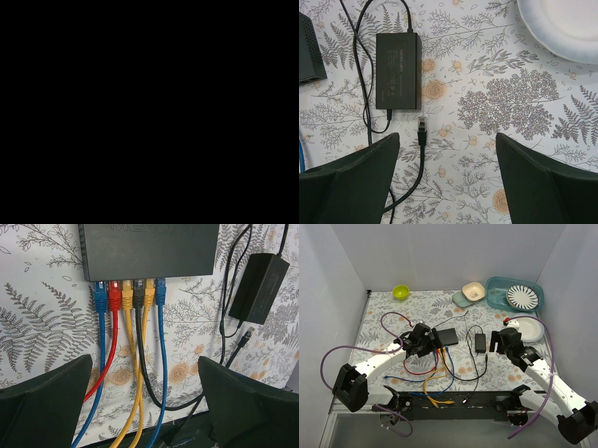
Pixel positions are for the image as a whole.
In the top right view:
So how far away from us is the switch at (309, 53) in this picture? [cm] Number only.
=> 26.5
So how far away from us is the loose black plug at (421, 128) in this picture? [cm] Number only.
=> 27.1
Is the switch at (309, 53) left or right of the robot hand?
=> left
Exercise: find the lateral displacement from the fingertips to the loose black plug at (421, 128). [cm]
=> left 3.9
